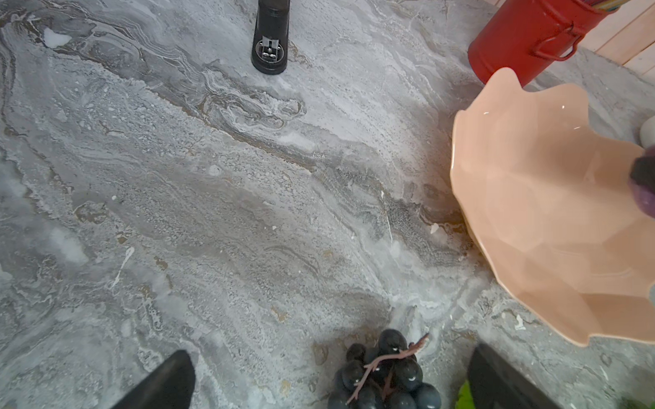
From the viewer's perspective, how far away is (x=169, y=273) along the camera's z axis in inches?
8.57

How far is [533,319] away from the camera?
280 mm

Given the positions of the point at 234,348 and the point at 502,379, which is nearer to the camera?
the point at 502,379

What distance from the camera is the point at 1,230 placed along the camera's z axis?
0.20 metres

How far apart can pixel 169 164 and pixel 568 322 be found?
1.159ft

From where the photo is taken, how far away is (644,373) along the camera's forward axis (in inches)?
11.55

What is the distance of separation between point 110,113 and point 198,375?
214 mm

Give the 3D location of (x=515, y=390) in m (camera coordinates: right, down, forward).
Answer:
(0.048, 0.044, 0.071)

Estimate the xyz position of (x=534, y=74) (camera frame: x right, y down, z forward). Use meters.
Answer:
(0.256, -0.150, 0.344)

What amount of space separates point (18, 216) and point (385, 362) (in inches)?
10.94

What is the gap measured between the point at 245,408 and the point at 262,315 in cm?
5.8

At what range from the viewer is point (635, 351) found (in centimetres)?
29.8

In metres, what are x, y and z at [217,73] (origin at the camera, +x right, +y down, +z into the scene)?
(-0.109, -0.121, 0.281)

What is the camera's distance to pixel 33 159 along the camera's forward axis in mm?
220

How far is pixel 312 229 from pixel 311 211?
15mm

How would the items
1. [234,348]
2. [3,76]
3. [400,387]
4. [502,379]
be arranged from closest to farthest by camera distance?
1. [502,379]
2. [400,387]
3. [234,348]
4. [3,76]

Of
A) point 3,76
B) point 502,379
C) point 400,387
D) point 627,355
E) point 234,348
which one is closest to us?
point 502,379

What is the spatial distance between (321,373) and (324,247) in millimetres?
93

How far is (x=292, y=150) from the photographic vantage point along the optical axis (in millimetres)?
274

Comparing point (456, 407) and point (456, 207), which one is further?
point (456, 207)

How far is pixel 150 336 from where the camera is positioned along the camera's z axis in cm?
20.3

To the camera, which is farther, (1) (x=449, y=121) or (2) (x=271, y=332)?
(1) (x=449, y=121)

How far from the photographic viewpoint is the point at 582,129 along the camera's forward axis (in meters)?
0.31
